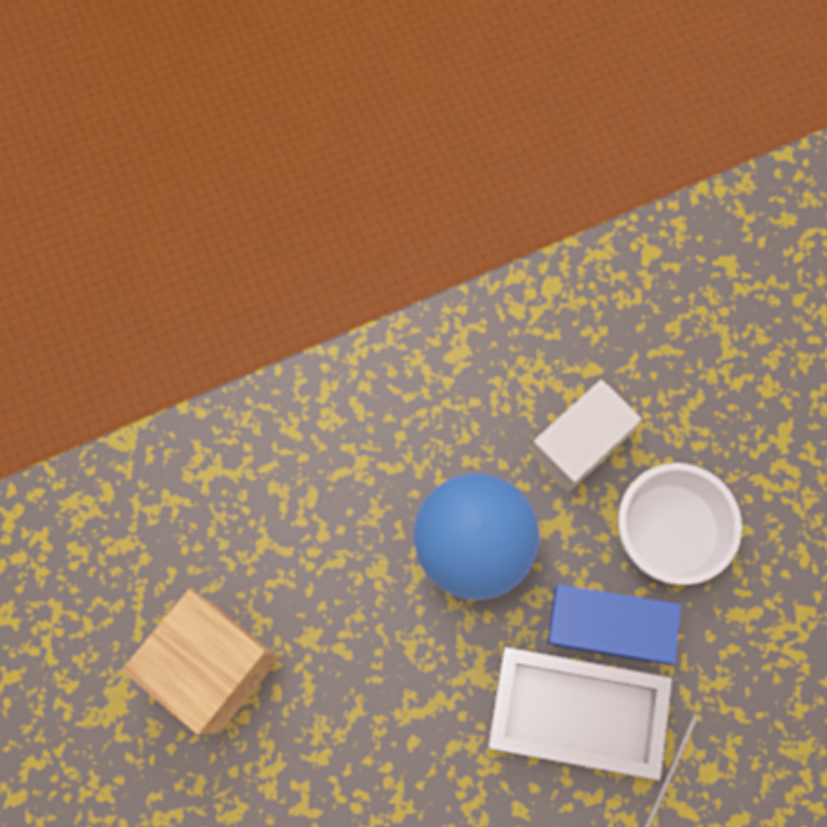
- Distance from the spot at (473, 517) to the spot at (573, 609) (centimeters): 8.5 centimeters
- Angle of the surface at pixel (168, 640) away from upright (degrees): 90°
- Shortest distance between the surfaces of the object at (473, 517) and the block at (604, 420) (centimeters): 2.7 centimeters
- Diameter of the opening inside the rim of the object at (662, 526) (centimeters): 5.9 centimeters
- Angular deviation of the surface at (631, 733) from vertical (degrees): 90°
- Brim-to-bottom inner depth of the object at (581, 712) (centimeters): 1.5 centimeters
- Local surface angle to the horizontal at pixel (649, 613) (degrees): 0°
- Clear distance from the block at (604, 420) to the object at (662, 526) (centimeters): 2.2 centimeters
